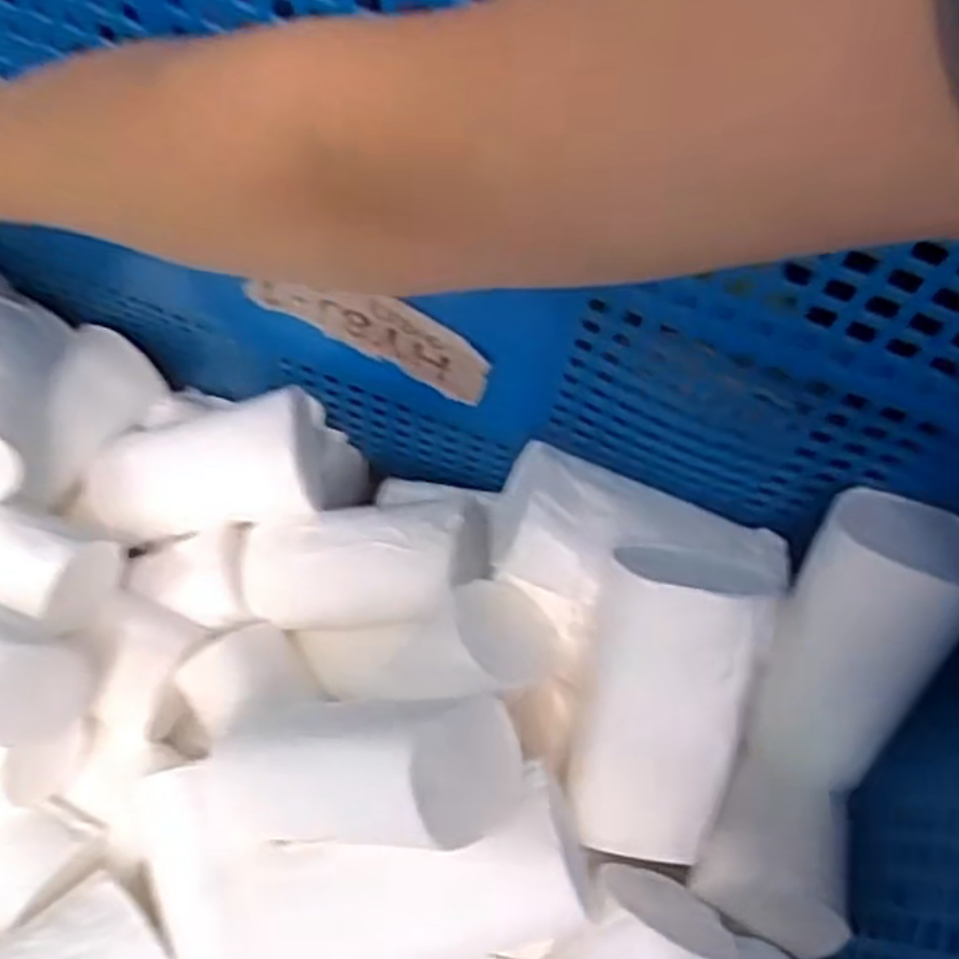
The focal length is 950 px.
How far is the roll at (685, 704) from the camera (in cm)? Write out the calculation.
Opposite edges: (697, 551), (620, 858)
Physical size ≈ 13.7 cm
Size in the image = √((697 - 620)² + (858 - 551)²) = 317 px
Distance = focal length × physical size / size in the image = 950 × 13.7 / 317 = 41.1 cm
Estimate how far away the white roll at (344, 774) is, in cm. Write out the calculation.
Opposite edges: (209, 782), (524, 770)
Physical size ≈ 13.3 cm
Size in the image = √((524 - 209)² + (782 - 770)²) = 315 px
Distance = focal length × physical size / size in the image = 950 × 13.3 / 315 = 40.1 cm
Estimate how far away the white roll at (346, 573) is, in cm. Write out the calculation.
Opposite edges: (238, 583), (483, 551)
Physical size ≈ 13.6 cm
Size in the image = √((483 - 238)² + (583 - 551)²) = 247 px
Distance = focal length × physical size / size in the image = 950 × 13.6 / 247 = 52.3 cm
